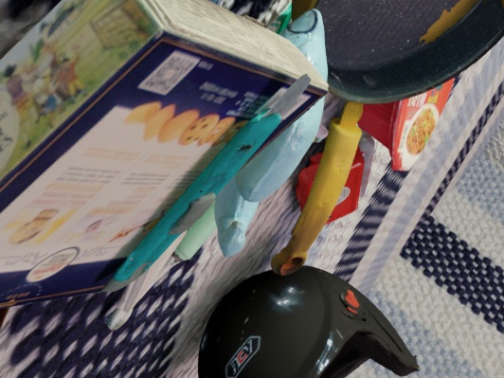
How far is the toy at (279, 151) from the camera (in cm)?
56.0
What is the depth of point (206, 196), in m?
0.441
